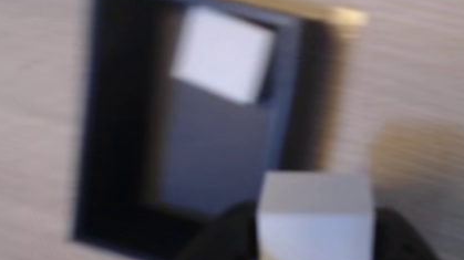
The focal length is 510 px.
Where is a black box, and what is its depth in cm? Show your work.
Pixel: (126, 118)
Edge pixels: (87, 111), (312, 149)
Size in pixels = √((312 − 87)² + (149 − 111)²) = 228 px
Real size ≈ 7.0 cm
Depth = focal length × real size / size in pixels = 510 × 7.0 / 228 = 15.7 cm
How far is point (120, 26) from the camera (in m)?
0.142
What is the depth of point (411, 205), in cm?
15.8
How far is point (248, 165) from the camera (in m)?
0.163
